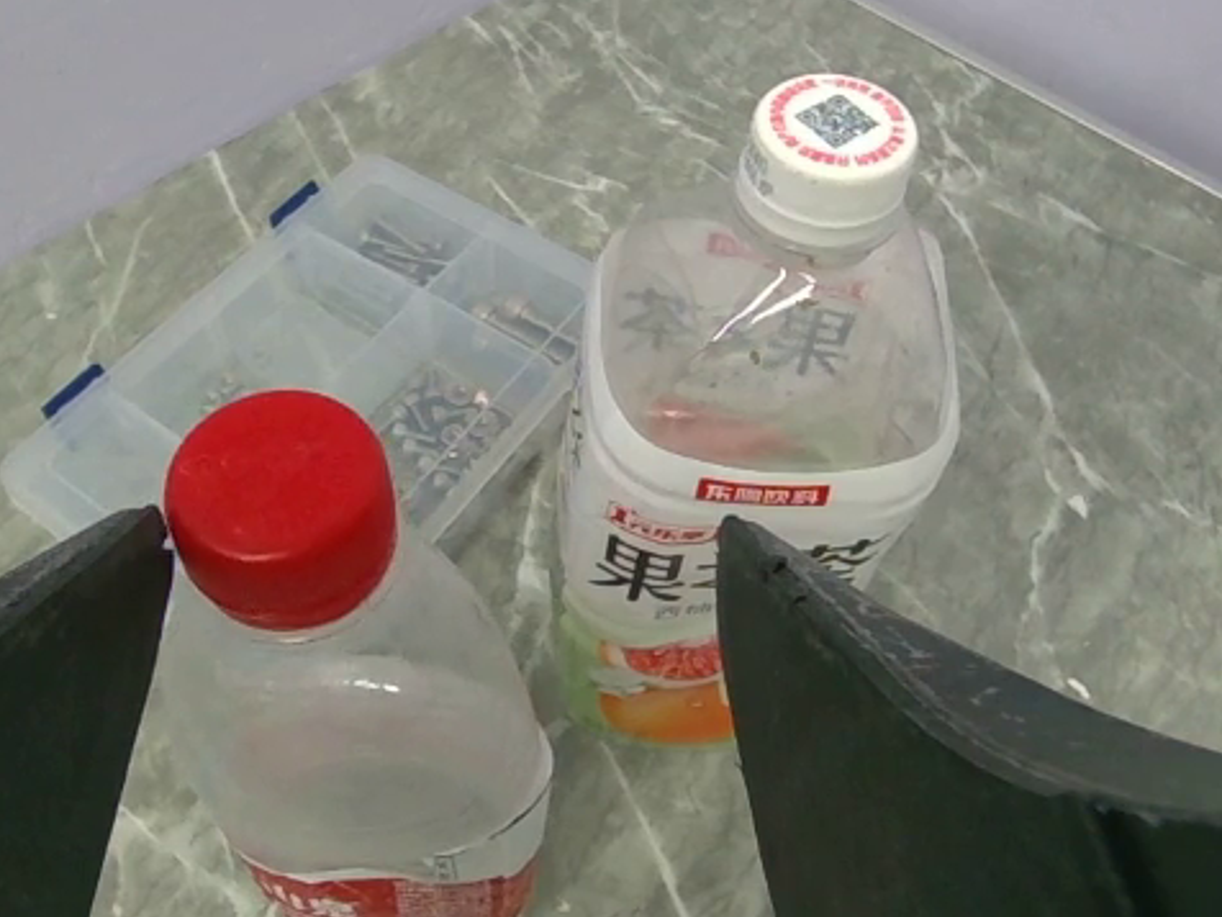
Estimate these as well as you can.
Suppose the photo fades out column by column, beginning on the left. Is the white cap at x=825, y=173 gone before the middle of the picture? Return JSON. -> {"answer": "no"}
The red cap at x=281, y=499 would fall on which page of a book spread, left or right, if the image is printed mirrored? Return JSON. -> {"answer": "right"}
If you pan a magnifier upward starting at the photo's bottom edge, which of the white cap at x=825, y=173 or the red cap at x=281, y=499 does it pass over first? Return JSON. -> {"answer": "the red cap"}
If I poke the left side of the white cap at x=825, y=173, as seen in the image, does it move closer to the red cap at x=281, y=499? Return JSON. -> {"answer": "no"}
If each object's y is its pixel distance from the top edge of the image, which is nearer zero, the white cap at x=825, y=173 or the red cap at x=281, y=499? Return JSON. -> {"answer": "the white cap"}
